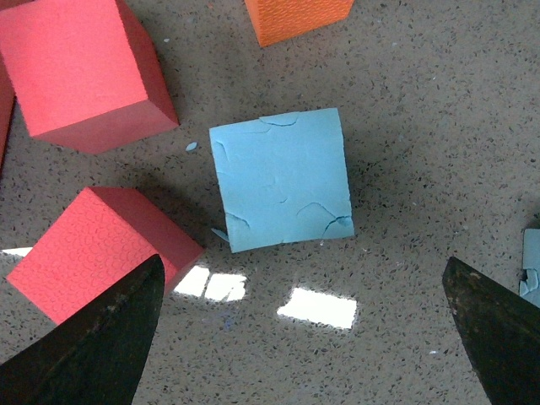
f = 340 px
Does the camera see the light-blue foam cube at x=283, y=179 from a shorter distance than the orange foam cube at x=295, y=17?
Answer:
yes
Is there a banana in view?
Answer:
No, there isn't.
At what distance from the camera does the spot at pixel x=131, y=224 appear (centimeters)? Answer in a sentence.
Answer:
The spot at pixel x=131, y=224 sits about 15.7 centimeters away.
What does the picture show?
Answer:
Several red, blue and orange blocks lie on a speckled grey surface, with dark gripper fingers reaching in from the bottom corners.
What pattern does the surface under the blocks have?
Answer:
It is grey with small dark and light speckles.
